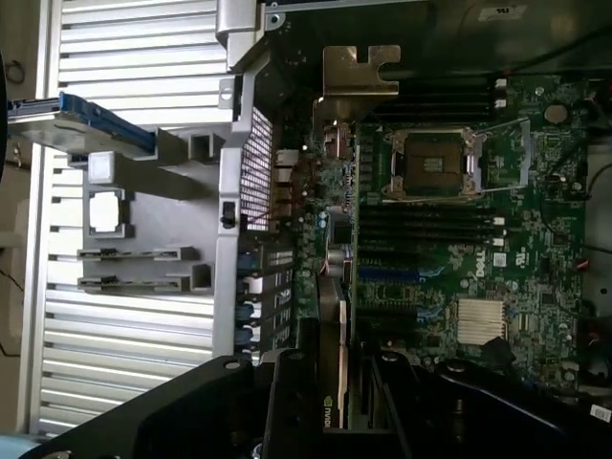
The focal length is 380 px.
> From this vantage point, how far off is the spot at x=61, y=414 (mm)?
about 502 mm
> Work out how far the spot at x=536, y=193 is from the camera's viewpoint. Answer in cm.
about 36.3 cm
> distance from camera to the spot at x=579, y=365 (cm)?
about 35.4 cm
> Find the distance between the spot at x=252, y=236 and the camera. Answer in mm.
about 337 mm
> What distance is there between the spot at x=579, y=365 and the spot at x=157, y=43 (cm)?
about 60.1 cm
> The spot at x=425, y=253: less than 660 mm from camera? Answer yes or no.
yes
